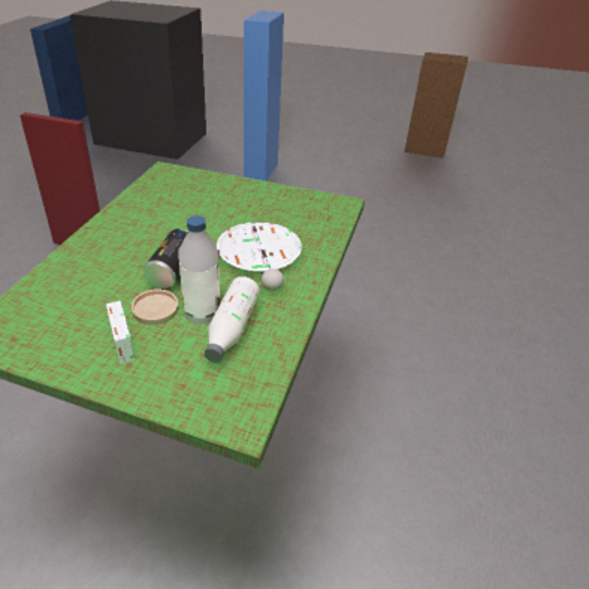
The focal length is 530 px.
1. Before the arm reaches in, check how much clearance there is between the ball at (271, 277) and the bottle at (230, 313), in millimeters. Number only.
28
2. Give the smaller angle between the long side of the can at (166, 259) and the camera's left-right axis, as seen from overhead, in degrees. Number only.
77
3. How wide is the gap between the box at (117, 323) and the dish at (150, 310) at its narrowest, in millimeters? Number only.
21
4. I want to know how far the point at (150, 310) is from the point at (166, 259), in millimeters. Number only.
98
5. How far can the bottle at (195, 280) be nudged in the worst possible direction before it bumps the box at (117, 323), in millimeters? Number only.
104
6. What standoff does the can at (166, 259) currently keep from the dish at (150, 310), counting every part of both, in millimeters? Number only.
11
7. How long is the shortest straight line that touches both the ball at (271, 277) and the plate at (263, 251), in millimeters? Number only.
18
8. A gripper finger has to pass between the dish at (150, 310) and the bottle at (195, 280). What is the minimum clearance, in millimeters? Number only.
11
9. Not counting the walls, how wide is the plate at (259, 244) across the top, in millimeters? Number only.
166
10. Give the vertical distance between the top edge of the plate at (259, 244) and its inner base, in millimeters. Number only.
11
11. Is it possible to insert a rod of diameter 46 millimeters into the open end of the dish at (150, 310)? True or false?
true
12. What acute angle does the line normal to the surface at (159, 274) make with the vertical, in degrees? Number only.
89
